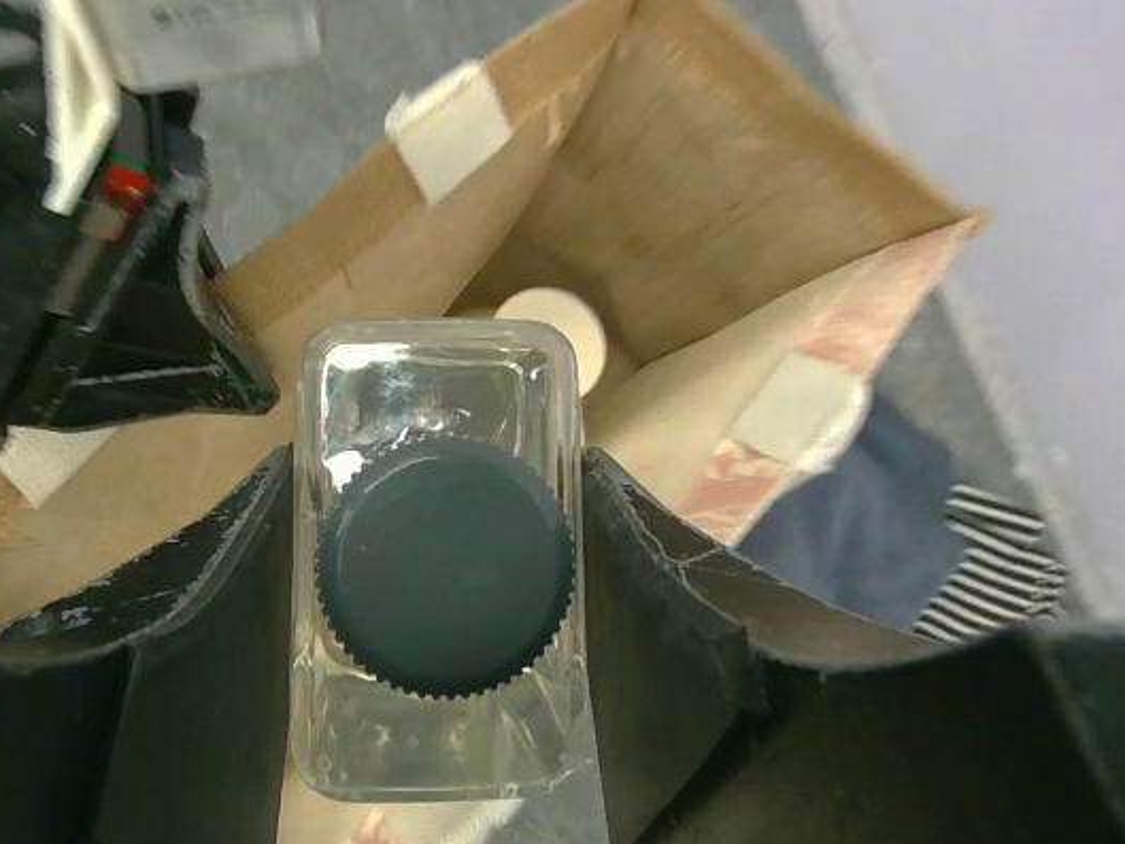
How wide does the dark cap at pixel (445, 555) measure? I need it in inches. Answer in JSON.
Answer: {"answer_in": 1.4}
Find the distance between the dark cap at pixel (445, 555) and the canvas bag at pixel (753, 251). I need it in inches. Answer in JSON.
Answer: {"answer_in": 11.2}
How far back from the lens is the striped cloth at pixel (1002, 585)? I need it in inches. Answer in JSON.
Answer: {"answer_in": 19.2}
